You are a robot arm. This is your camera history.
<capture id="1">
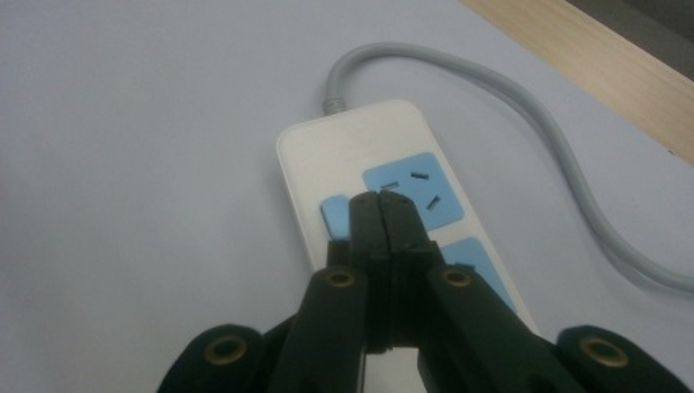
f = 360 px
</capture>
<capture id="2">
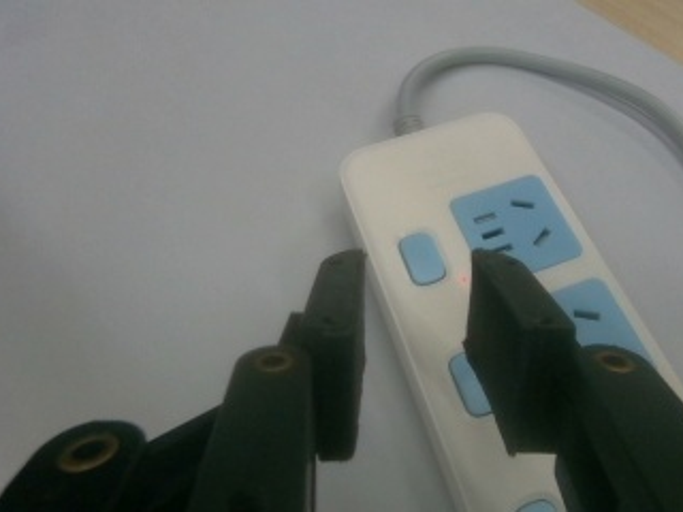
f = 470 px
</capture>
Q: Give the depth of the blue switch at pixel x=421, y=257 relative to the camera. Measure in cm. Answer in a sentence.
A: I'd estimate 14.9 cm.
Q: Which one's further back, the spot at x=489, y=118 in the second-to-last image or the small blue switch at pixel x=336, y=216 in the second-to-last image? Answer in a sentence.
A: It would be the spot at x=489, y=118 in the second-to-last image.
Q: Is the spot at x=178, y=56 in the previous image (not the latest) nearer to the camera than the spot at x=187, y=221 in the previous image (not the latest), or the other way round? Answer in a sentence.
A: It's the spot at x=187, y=221 in the previous image (not the latest).
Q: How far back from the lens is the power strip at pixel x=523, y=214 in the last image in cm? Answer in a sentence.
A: It's roughly 15.2 cm from the lens.
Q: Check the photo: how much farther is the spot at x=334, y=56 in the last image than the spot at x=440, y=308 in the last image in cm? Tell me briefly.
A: Something like 9.6 cm.
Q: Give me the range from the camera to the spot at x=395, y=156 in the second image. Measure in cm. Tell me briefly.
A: 16.9 cm or so.
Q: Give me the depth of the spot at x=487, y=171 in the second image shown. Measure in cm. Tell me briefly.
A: Roughly 16.2 cm from the viewpoint.
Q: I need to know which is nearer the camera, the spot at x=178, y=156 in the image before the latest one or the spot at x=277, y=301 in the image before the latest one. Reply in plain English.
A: The spot at x=277, y=301 in the image before the latest one, by the look of it.
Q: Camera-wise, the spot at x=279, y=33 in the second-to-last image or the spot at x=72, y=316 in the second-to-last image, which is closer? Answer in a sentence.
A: The spot at x=72, y=316 in the second-to-last image is nearer the lens.
